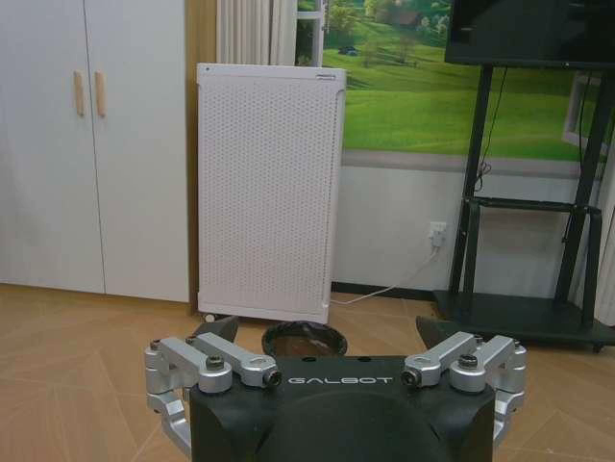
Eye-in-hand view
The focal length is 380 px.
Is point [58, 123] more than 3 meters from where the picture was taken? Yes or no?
No

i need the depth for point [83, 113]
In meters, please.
The depth is 1.542 meters.

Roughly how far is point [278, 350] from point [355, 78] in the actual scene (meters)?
Close to 1.372 meters.

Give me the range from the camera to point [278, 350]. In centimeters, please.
111.4 centimeters.

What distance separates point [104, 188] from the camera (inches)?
About 63.2 inches.

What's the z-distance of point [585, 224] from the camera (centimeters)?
The camera is 179.6 centimeters from point [585, 224].

